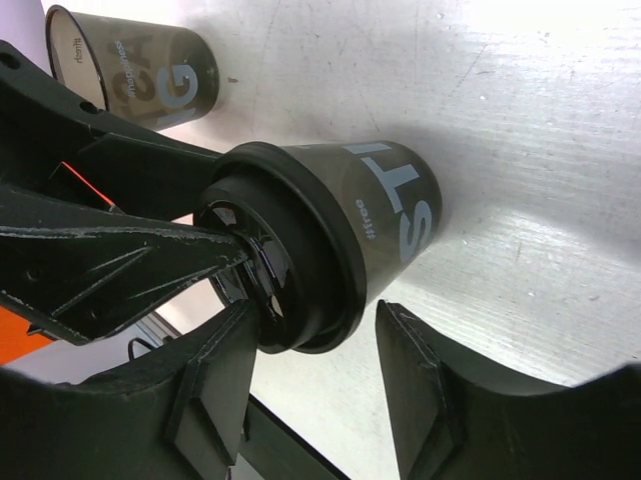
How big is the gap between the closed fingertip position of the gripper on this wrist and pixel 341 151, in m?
0.058

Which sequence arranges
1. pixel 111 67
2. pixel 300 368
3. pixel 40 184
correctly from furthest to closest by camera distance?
1. pixel 300 368
2. pixel 111 67
3. pixel 40 184

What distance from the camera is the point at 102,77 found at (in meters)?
0.223

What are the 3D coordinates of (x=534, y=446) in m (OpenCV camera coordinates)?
(0.026, 0.025, 0.047)

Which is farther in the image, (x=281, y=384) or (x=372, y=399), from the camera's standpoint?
(x=281, y=384)

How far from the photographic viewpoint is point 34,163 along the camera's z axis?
0.170 metres

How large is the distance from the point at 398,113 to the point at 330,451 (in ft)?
1.062

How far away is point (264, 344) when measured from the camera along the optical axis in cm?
15.6

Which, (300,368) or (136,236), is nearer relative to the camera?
(136,236)

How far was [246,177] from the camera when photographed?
0.144 m

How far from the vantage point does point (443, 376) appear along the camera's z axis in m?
0.074

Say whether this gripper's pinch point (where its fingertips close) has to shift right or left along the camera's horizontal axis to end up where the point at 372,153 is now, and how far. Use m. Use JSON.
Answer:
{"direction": "right", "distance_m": 0.027}

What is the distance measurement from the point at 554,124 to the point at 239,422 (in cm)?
16.1

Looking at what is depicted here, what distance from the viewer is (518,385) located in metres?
0.064

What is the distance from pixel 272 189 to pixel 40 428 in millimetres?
107

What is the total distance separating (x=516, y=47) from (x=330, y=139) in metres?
0.114

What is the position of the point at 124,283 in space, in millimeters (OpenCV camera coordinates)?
(-80, 19, 162)

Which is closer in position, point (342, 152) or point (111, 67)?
point (342, 152)

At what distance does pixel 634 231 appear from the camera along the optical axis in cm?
15.2

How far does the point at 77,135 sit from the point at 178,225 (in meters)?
0.068

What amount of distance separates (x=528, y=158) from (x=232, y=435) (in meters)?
0.157

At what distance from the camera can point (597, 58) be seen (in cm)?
14.2

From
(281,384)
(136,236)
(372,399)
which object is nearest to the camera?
(136,236)

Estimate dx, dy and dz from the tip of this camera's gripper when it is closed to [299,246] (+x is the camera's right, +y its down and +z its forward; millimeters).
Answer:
(-3, -16, -19)

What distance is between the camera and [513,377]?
7.1 cm

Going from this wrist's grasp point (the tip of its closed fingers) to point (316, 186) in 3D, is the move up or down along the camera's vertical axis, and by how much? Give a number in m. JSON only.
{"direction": "up", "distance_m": 0.037}

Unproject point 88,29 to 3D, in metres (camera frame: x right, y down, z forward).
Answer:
(-0.132, -0.120, 0.224)
